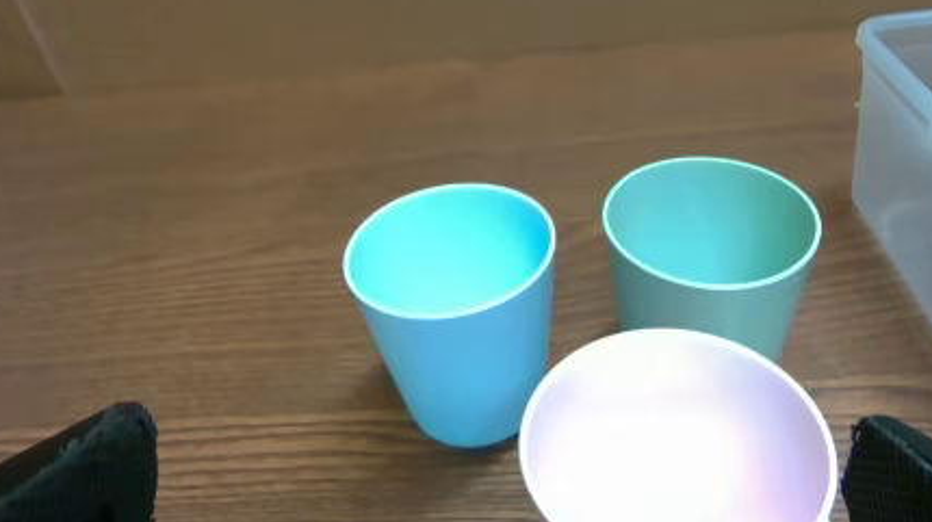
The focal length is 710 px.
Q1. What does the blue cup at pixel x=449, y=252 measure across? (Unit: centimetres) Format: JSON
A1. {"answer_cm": 6.5}

